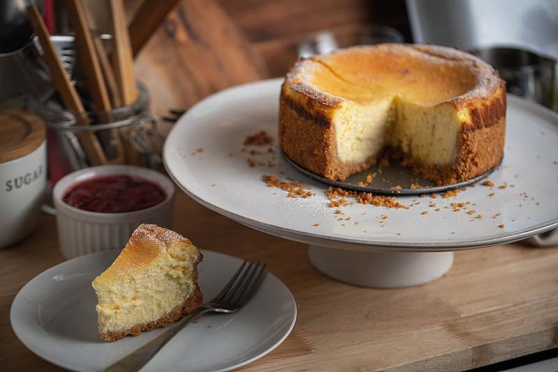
**Range to the white ramekin at (105, 225)?**
67.0 centimetres

**I wonder if the point at (180, 28) is further away from the camera than the point at (123, 194). Answer yes or no.**
Yes

**I'd like the distance from the camera to the point at (117, 193).**
69.8 centimetres

**The point at (158, 193): less than 33 centimetres from camera? Answer yes or no.**
No

**What's the 3D distance the point at (123, 194) to the white ramekin at (105, 225)?**
3.7 centimetres

**I'm wondering how far the point at (180, 28) is from the point at (117, 193).**
30.6 centimetres

